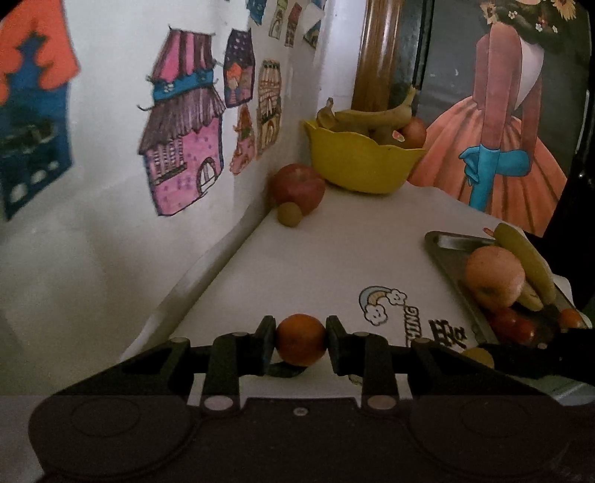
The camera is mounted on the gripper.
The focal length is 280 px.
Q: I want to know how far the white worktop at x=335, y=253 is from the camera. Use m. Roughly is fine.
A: roughly 0.30 metres
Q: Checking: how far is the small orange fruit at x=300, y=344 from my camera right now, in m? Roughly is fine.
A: roughly 0.14 metres
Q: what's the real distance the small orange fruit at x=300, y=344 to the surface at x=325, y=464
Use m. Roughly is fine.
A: roughly 0.10 metres
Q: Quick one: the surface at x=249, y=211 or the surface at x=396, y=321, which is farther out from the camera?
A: the surface at x=249, y=211
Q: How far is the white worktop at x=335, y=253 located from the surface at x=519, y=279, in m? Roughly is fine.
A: roughly 0.20 metres
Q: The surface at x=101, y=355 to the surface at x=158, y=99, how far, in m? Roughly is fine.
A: roughly 0.13 metres
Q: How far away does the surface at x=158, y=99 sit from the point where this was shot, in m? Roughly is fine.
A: roughly 0.12 metres
